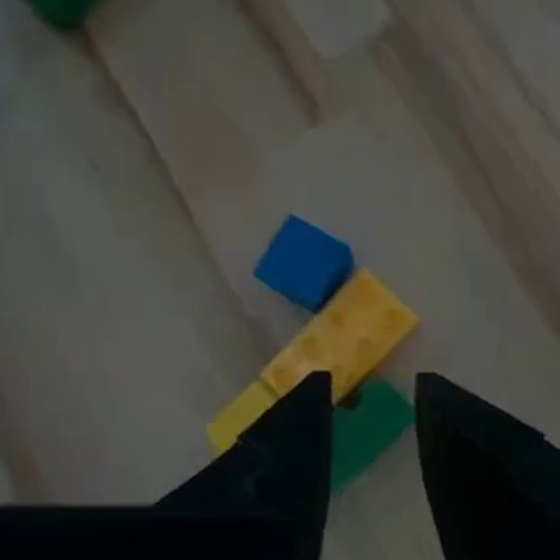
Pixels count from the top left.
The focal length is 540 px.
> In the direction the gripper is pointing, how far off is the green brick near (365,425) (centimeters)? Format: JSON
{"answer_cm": 7.9}
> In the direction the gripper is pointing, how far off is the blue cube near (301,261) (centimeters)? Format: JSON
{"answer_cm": 11.4}
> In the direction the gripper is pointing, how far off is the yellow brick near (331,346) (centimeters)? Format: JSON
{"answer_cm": 10.4}
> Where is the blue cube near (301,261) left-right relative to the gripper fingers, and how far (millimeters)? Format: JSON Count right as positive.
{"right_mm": -22}
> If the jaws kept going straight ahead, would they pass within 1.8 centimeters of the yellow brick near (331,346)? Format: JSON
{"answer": false}
